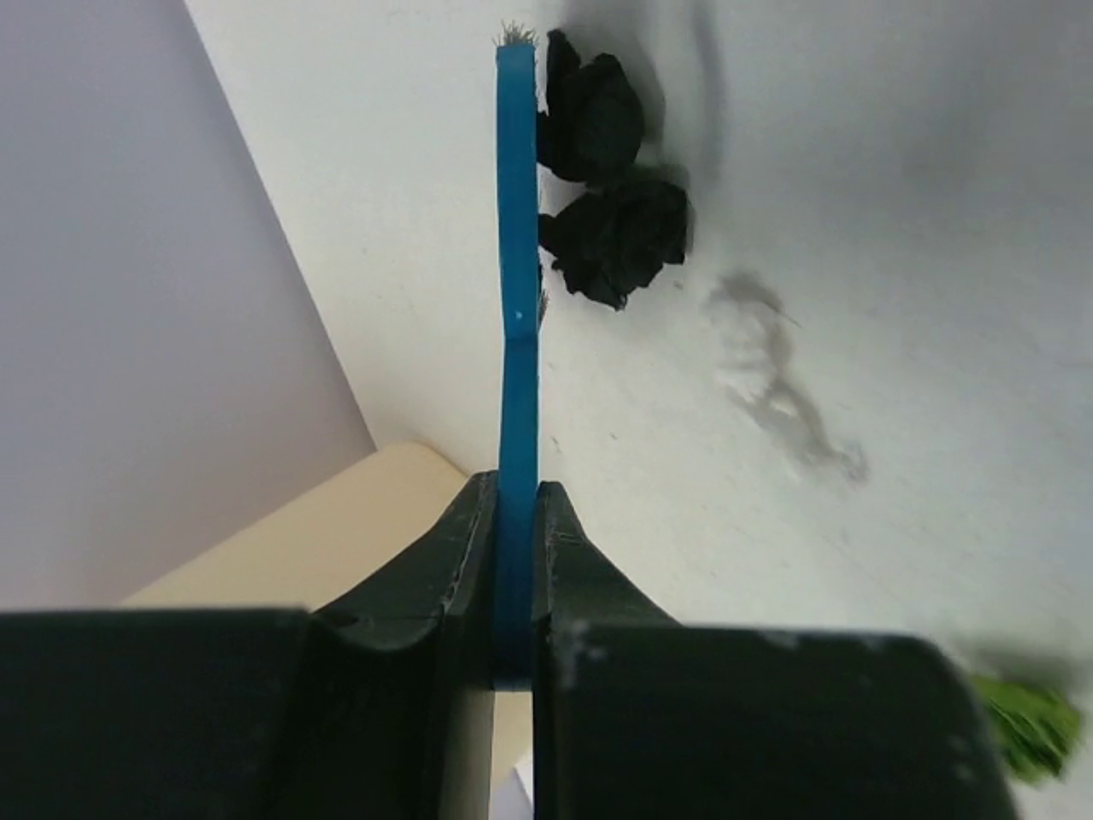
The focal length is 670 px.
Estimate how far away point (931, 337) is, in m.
0.16
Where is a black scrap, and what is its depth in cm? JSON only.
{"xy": [617, 234], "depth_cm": 19.6}
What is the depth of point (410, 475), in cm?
39.5
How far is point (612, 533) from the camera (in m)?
0.32
